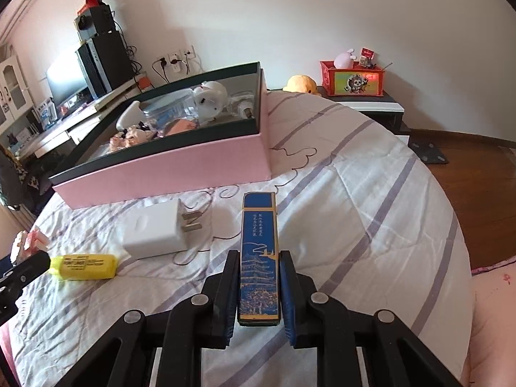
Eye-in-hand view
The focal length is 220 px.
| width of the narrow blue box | 1.8 cm. |
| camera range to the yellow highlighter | 14.0 cm. |
